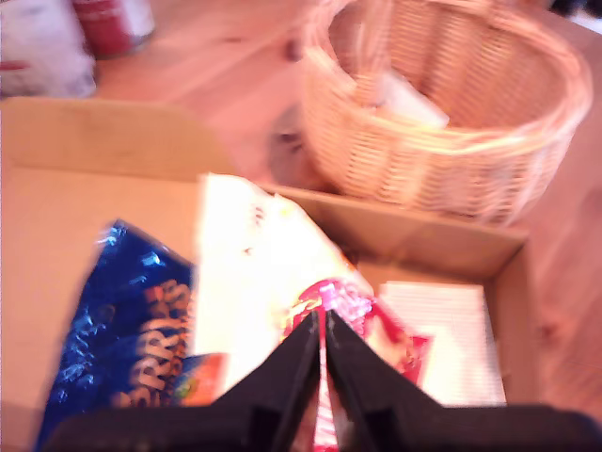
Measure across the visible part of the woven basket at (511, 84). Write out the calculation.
Real size ≈ 19.2 cm
Opposite edges: (301, 100), (583, 117)
Size in the image = sqrt((583 - 301)^2 + (117 - 100)^2) = 283 px
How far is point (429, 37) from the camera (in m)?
0.386
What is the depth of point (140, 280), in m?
0.213
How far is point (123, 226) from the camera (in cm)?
21.7
